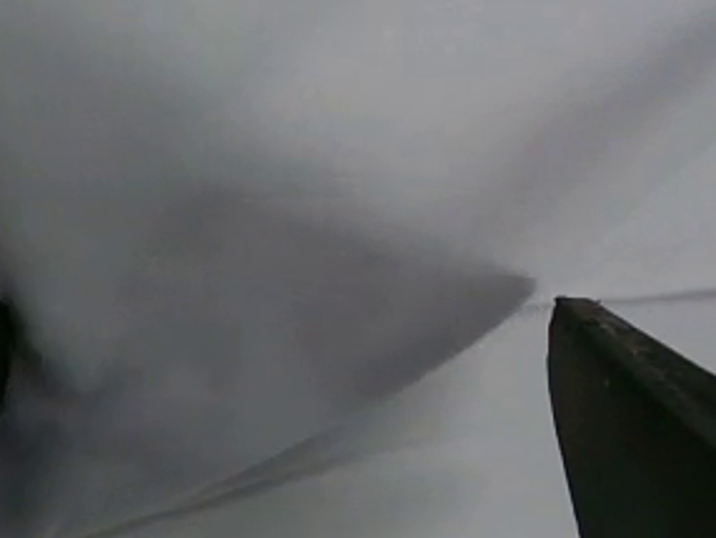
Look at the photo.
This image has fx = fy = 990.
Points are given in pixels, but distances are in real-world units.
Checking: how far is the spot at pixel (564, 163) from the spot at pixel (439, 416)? 0.054 meters.
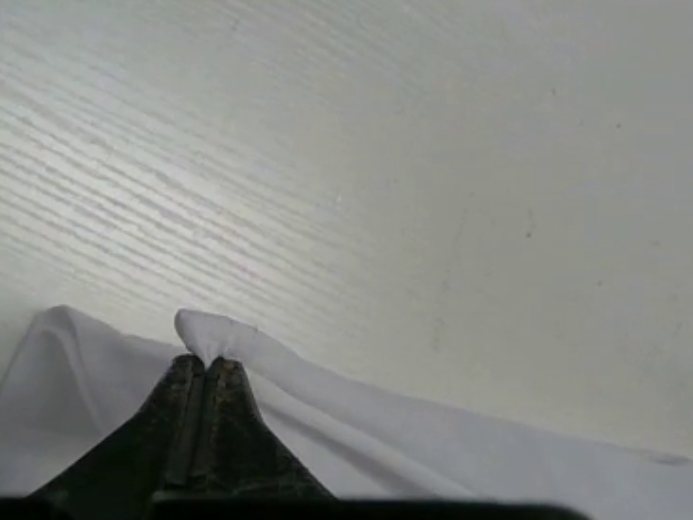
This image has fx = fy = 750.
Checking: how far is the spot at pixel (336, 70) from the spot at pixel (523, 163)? 0.090 meters.
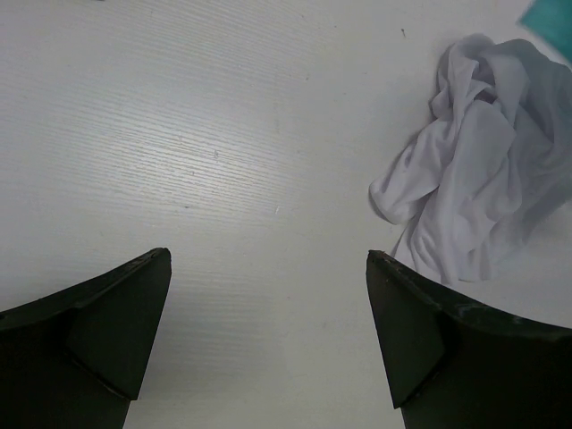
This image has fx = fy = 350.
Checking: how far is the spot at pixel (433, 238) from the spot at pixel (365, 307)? 0.109 meters.
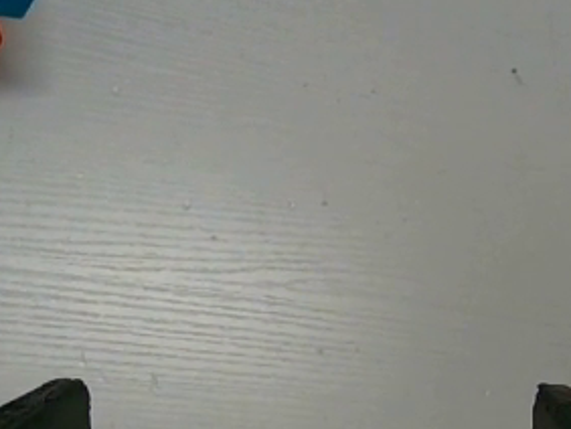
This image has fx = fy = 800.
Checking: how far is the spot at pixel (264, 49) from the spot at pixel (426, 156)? 0.098 meters.
